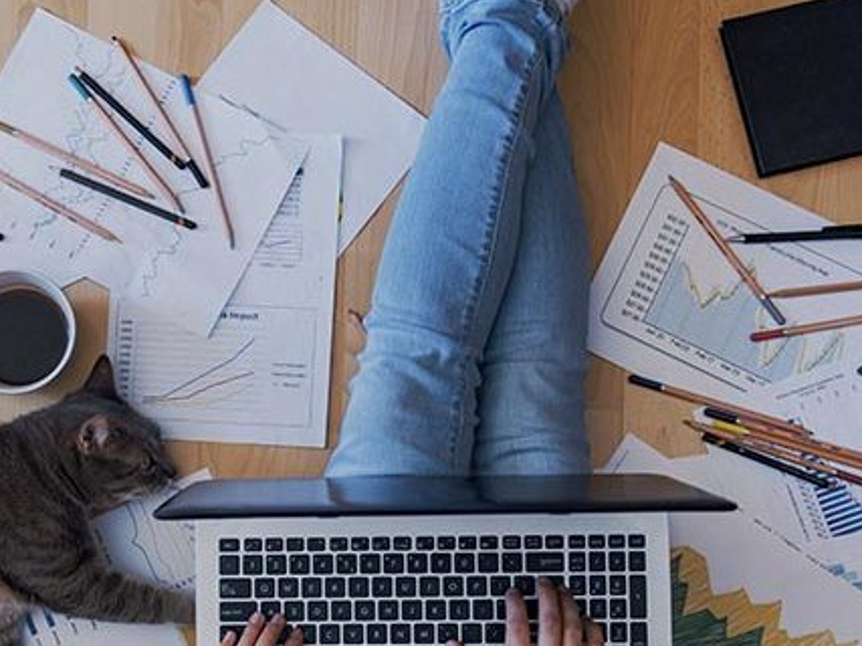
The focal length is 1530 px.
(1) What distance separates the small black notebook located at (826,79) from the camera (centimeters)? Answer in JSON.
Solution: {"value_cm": 140}
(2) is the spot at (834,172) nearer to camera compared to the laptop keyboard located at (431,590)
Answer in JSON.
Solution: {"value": false}
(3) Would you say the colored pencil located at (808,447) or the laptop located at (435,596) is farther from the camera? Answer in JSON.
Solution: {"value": "colored pencil"}
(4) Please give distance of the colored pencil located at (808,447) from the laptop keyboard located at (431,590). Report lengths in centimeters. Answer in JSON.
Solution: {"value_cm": 42}
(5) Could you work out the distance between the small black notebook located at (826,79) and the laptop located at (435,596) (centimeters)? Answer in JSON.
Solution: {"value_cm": 63}
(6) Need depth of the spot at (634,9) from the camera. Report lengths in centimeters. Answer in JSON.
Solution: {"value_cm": 143}
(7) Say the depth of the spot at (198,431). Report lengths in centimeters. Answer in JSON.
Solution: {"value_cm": 139}
